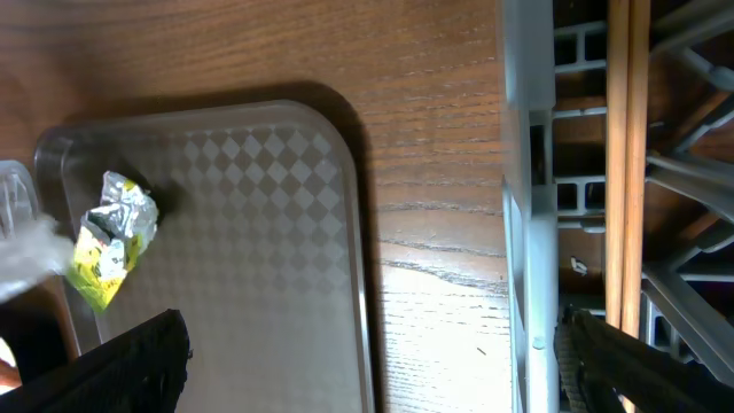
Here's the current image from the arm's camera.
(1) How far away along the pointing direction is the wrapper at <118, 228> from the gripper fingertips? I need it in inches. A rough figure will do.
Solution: 7
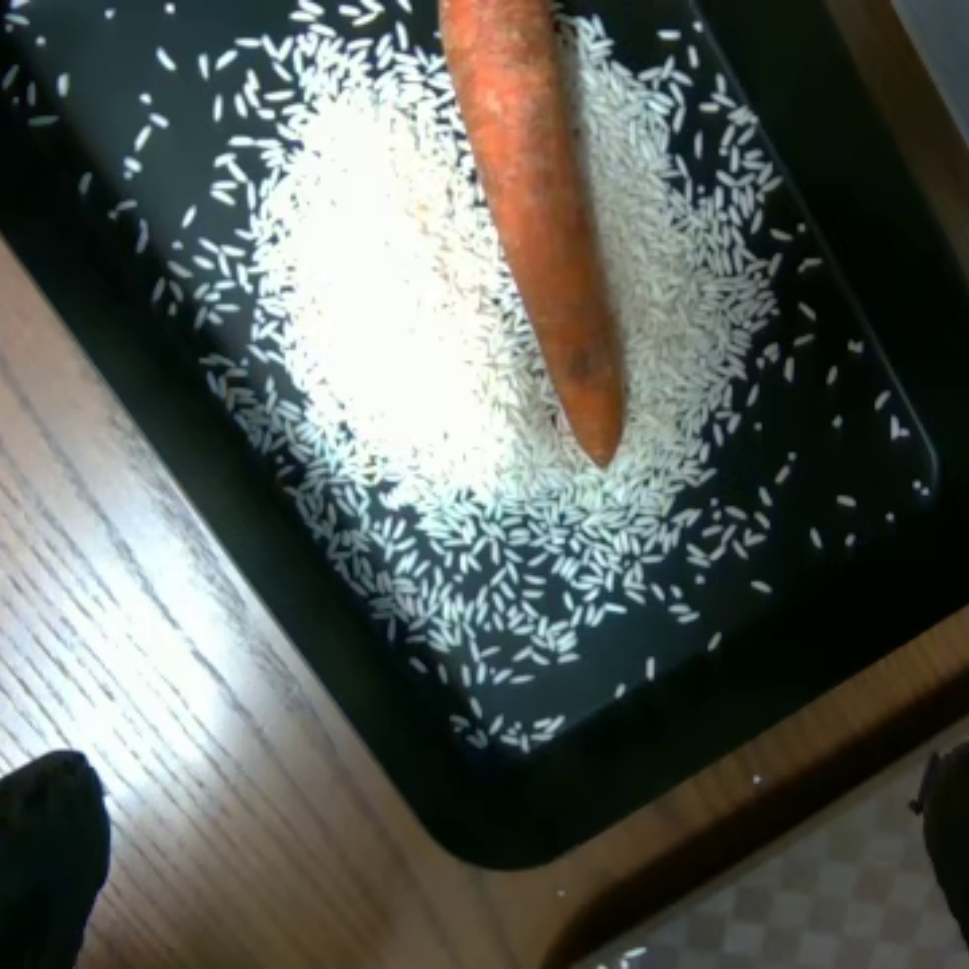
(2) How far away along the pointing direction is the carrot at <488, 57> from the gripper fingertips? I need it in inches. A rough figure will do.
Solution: 6
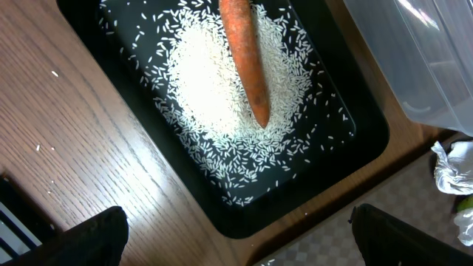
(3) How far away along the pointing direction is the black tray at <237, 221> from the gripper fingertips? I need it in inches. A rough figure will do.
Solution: 5
